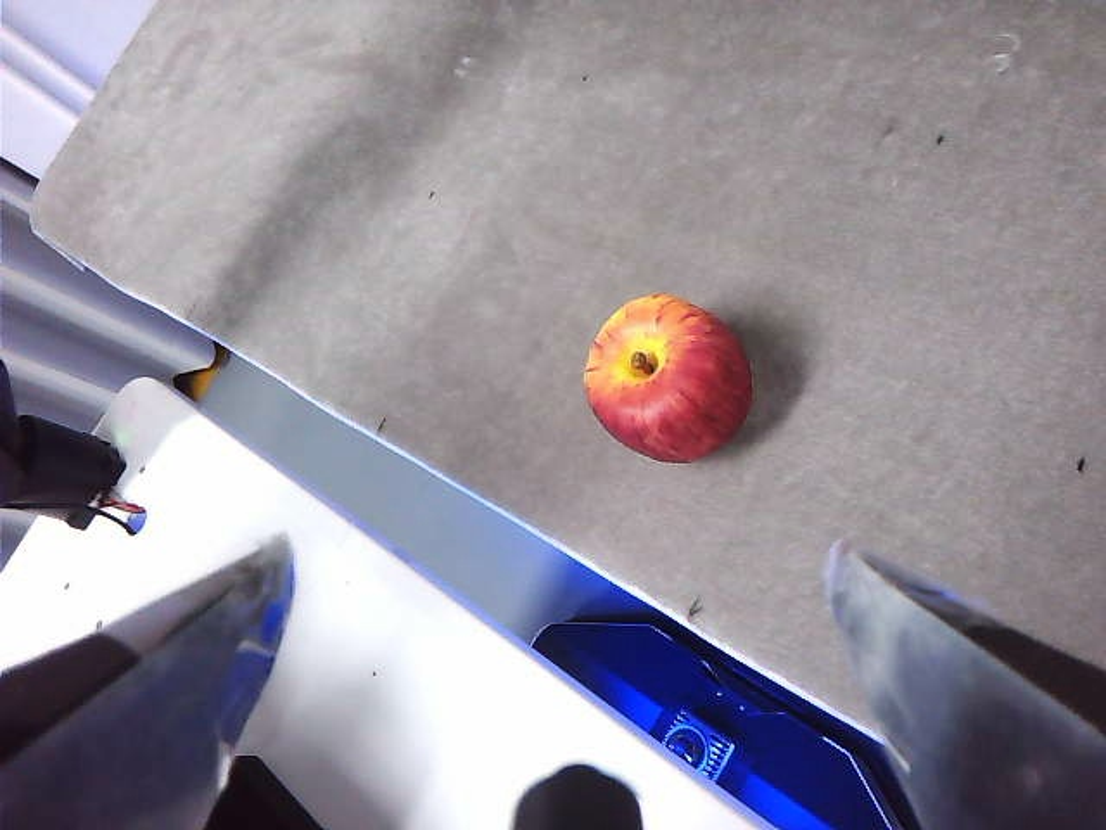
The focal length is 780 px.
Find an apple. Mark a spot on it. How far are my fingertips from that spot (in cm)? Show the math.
Where the fingertips would meet: at (566, 563), depth: about 13.4 cm
Apple: at (667, 377), depth: about 32.0 cm
Forward = object depth - fingertip depth = 32.0 - 13.4 = 18.6 cm
Right of the fingertips: about 4.2 cm
Down from the fingertips: about -4.0 cm
Total distance = sqrt(forward^2 + right^2 + down^2) = sqrt(18.6^2 + 4.2^2 + (-4.0)^2) = 19.5 cm
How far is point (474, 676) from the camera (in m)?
0.378
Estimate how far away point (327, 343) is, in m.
0.507
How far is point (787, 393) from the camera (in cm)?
36.0
